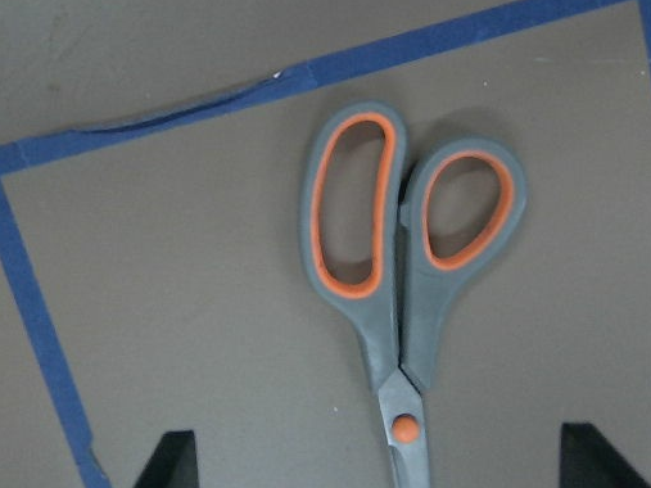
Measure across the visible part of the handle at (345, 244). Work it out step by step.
True size ~ 3.2 cm
Opposite edges: (300, 243), (394, 246)
Size in the image = sqrt((394 - 300)**2 + (246 - 243)**2) = 94 px
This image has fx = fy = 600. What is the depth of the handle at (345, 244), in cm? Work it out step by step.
Depth = focal length * true size / size in the image = 600 * 3.2 / 94 = 20.4 cm
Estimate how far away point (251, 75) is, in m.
0.20
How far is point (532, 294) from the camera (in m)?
0.22
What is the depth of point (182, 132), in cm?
20.3
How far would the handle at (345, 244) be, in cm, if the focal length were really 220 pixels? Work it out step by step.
Depth = focal length * true size / size in the image = 220 * 3.2 / 94 = 7.5 cm
